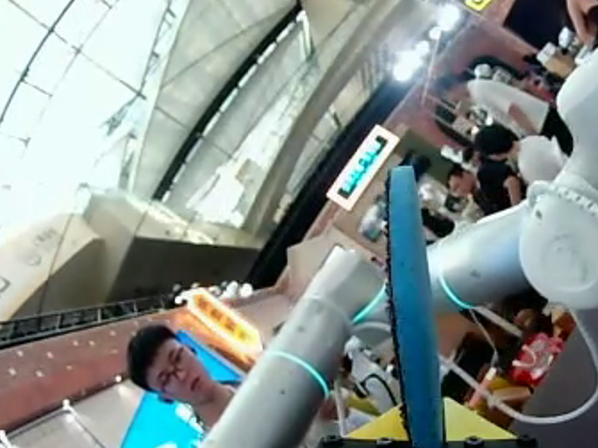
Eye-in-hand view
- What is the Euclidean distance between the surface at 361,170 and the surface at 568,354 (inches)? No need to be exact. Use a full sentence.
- The vector from the surface at 361,170 to the surface at 568,354 has a length of 263 inches.
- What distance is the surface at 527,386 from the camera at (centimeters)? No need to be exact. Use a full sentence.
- The depth of the surface at 527,386 is 157 centimeters.
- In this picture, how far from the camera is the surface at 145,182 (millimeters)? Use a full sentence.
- In camera coordinates, the surface at 145,182 has a depth of 5650 millimeters.
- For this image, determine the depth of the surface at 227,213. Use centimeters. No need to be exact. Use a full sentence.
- From where the picture was taken, the surface at 227,213 is about 718 centimeters away.
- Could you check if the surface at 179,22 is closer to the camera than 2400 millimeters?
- no
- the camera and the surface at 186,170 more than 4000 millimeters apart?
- yes
